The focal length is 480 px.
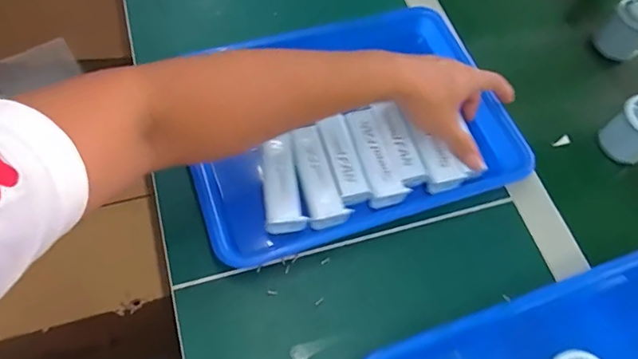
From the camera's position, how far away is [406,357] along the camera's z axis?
404 mm

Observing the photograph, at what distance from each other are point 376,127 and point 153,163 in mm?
239

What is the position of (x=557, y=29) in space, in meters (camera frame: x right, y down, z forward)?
(0.323, -0.202, 0.653)

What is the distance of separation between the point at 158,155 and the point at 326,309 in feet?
0.659

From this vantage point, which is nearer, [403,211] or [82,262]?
[403,211]

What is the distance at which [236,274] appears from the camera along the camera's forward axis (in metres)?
0.440

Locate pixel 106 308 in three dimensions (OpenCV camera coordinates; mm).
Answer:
(-312, 189, 709)

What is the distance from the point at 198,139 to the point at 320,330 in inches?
7.77

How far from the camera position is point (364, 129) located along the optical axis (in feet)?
1.618

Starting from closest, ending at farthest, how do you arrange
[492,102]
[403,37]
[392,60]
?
1. [392,60]
2. [492,102]
3. [403,37]

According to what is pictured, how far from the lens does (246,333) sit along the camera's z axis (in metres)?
0.419

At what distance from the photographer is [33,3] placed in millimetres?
1075

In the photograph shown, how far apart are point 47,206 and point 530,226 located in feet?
1.417

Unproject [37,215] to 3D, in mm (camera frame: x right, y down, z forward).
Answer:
(-139, 18, 240)

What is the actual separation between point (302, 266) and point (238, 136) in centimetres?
14.4

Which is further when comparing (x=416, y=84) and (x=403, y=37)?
(x=403, y=37)

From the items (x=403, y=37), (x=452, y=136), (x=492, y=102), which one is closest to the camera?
(x=452, y=136)

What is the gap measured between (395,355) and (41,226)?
28.3 centimetres

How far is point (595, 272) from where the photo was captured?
0.450 metres

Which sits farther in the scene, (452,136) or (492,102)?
(492,102)

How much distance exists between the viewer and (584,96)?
0.626m

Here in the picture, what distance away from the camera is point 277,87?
374 millimetres

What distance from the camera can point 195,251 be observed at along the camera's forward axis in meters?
0.437
